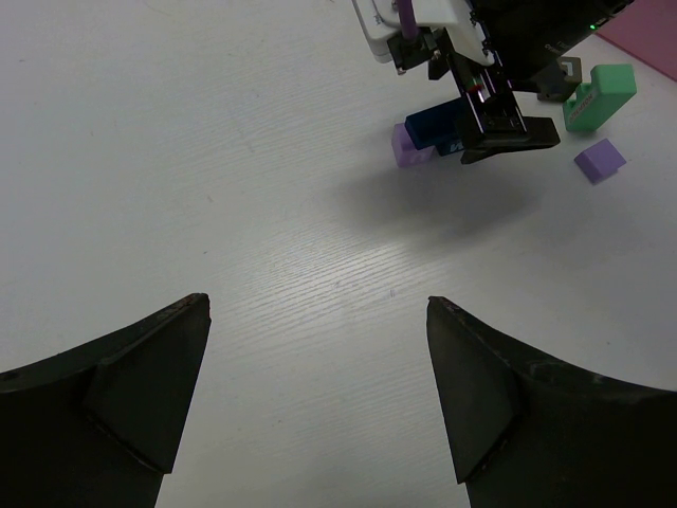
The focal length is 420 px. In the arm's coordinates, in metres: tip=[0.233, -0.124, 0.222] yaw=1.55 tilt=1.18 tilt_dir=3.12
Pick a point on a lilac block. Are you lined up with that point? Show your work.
Lilac block: at (407, 156)
Going straight down, the gripper lands at: (322, 350)
Error right in the image: about 0.075 m
Error up in the image: about 0.172 m
Image right, in the arm's axes = (cos(yaw), sin(yaw)) = (cos(1.55), sin(1.55)) = (0.021, 1.000)
Image up, in the arm's axes = (-sin(yaw), cos(yaw)) = (-1.000, 0.021)
Move = error right * image right + error up * image up = 0.075 * (0.021, 1.000) + 0.172 * (-1.000, 0.021) = (-0.170, 0.079) m
Target = tip + move = (0.233, -0.124) + (-0.170, 0.079) = (0.063, -0.045) m
Distance to move = sqrt((-0.170)^2 + 0.079^2) = 0.187 m
Lined up (within 0.02 m)? 0.187 >= 0.02, so no
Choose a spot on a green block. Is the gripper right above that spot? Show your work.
Green block: at (600, 97)
Going straight down, the gripper lands at: (322, 350)
Error right in the image: about 0.237 m
Error up in the image: about 0.209 m
Image right, in the arm's axes = (cos(yaw), sin(yaw)) = (cos(1.55), sin(1.55)) = (0.021, 1.000)
Image up, in the arm's axes = (-sin(yaw), cos(yaw)) = (-1.000, 0.021)
Move = error right * image right + error up * image up = 0.237 * (0.021, 1.000) + 0.209 * (-1.000, 0.021) = (-0.204, 0.241) m
Target = tip + move = (0.233, -0.124) + (-0.204, 0.241) = (0.029, 0.117) m
Distance to move = sqrt((-0.204)^2 + 0.241^2) = 0.316 m
Lined up (within 0.02 m)? 0.316 >= 0.02, so no
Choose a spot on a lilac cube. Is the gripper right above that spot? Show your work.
Lilac cube: at (600, 161)
Going straight down, the gripper lands at: (322, 350)
Error right in the image: about 0.254 m
Error up in the image: about 0.169 m
Image right, in the arm's axes = (cos(yaw), sin(yaw)) = (cos(1.55), sin(1.55)) = (0.021, 1.000)
Image up, in the arm's axes = (-sin(yaw), cos(yaw)) = (-1.000, 0.021)
Move = error right * image right + error up * image up = 0.254 * (0.021, 1.000) + 0.169 * (-1.000, 0.021) = (-0.164, 0.258) m
Target = tip + move = (0.233, -0.124) + (-0.164, 0.258) = (0.069, 0.134) m
Distance to move = sqrt((-0.164)^2 + 0.258^2) = 0.306 m
Lined up (within 0.02 m)? 0.306 >= 0.02, so no
